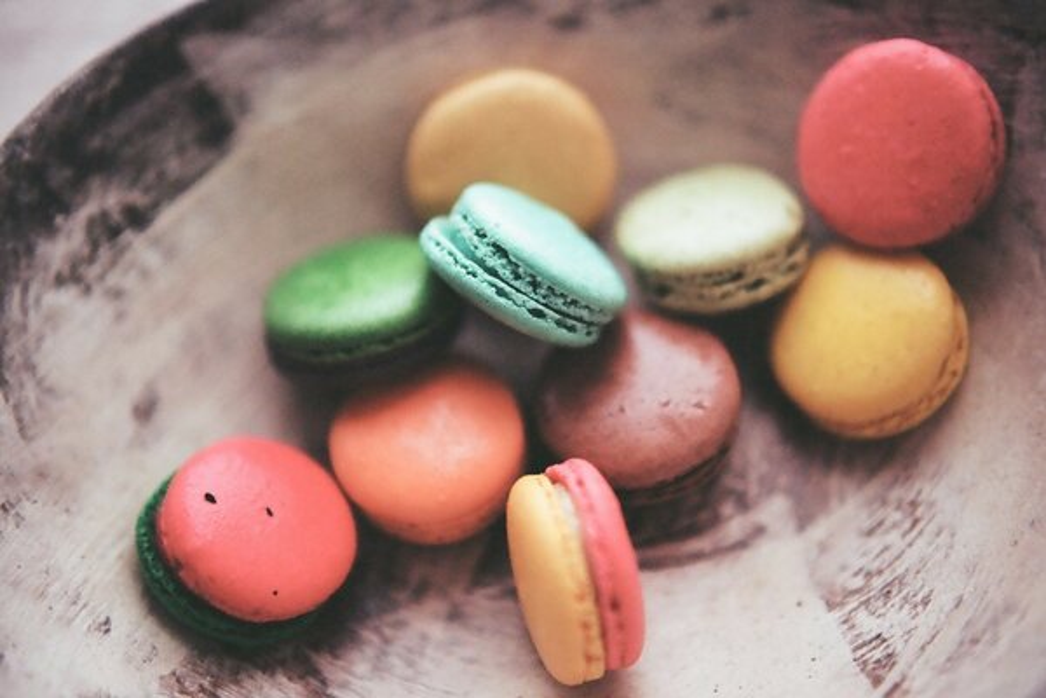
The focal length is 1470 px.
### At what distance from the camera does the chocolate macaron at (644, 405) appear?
About 32.8 centimeters.

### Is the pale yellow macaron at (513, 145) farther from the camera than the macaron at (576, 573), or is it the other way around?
The pale yellow macaron.

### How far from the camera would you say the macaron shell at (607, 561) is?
About 28.5 centimeters.

